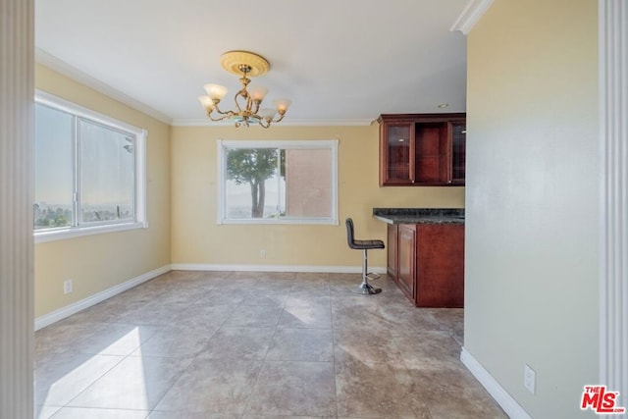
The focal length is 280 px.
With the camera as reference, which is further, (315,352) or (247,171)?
(247,171)

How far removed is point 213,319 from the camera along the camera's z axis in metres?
2.88

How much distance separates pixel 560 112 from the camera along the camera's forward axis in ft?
4.07

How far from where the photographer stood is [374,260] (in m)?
4.71

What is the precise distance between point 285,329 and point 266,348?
0.38 m

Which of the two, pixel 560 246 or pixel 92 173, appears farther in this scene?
pixel 92 173

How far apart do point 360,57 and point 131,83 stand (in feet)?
8.56

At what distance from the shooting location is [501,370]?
1659 mm

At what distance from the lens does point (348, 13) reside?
78.0 inches

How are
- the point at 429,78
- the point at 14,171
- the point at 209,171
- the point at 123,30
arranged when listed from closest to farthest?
the point at 14,171
the point at 123,30
the point at 429,78
the point at 209,171

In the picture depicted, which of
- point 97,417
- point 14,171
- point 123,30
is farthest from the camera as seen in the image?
point 123,30

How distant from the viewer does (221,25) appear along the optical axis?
2127 mm

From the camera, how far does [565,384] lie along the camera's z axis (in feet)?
3.98

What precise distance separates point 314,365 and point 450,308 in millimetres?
1917

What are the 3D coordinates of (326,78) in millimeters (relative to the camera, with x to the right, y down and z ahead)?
(133, -1420, 3064)

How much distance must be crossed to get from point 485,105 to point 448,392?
72.9 inches

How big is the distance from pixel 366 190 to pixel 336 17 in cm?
298

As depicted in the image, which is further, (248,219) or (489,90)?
(248,219)

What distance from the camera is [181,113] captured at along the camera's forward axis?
4.39 m

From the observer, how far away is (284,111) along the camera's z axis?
2.82 metres

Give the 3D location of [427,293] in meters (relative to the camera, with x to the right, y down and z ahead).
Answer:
(1.30, 0.96, 3.22)

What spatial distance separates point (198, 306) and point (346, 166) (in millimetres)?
3014

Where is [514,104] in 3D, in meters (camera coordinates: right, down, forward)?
(1.10, -0.57, 1.54)
